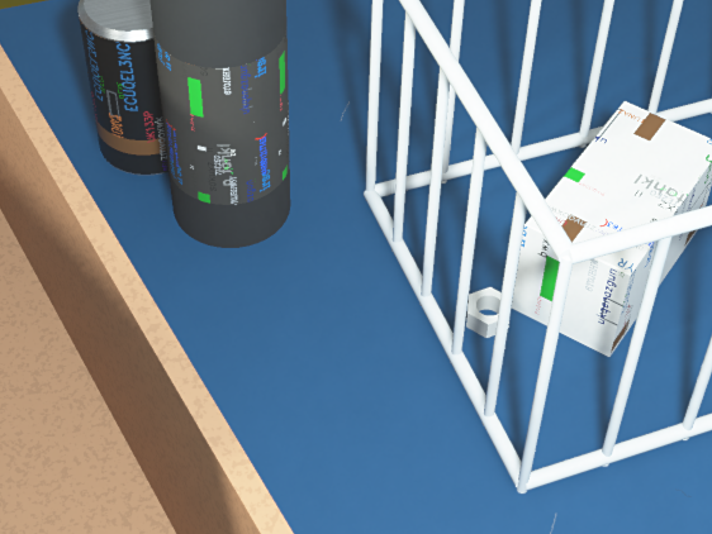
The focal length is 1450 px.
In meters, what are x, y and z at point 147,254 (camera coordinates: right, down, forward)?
(-0.131, -0.008, 0.917)

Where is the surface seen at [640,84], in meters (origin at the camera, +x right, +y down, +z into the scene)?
(0.203, -0.131, 1.034)

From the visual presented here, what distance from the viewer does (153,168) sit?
37.55 inches

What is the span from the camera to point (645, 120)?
89.6cm

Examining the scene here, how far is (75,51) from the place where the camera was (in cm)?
104.3

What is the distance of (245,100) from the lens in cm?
83.1

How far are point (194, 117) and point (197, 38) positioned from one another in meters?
0.06

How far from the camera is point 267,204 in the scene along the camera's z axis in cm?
90.6

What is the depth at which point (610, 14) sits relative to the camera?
0.90 metres

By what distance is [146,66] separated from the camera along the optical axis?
888 millimetres

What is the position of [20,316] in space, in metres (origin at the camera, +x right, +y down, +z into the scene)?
(-0.201, 0.030, 0.878)

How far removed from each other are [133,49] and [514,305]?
0.28 m

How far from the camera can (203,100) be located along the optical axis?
829 millimetres

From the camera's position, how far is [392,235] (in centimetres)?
91.8
